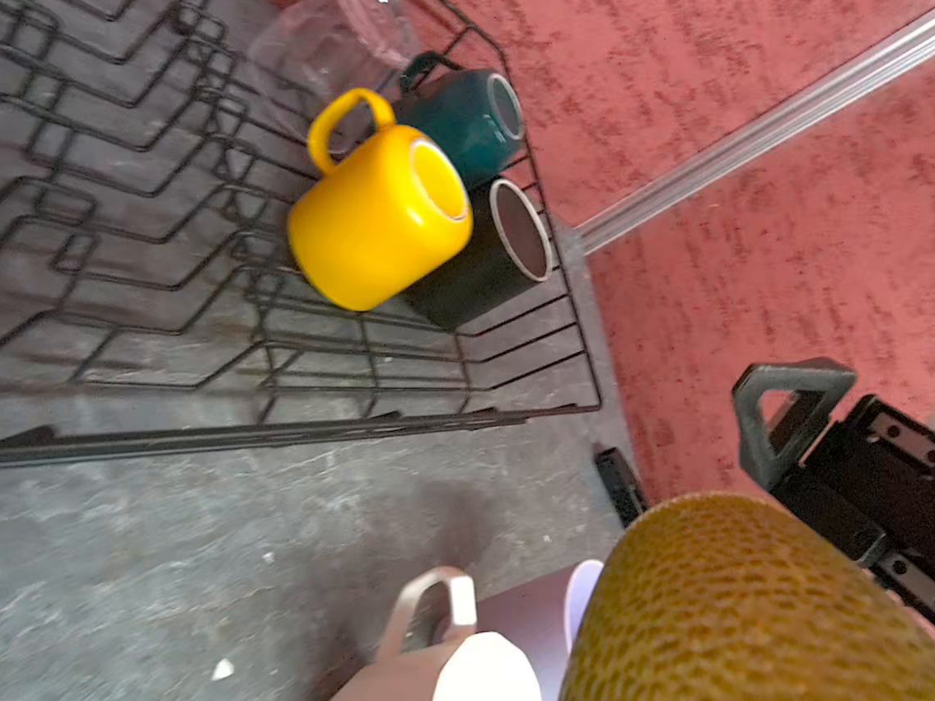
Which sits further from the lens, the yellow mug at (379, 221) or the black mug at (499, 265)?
The black mug
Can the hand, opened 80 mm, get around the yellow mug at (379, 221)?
No
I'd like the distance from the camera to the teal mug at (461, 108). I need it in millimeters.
Around 420 mm
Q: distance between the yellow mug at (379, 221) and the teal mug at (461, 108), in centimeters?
Around 14.2 cm
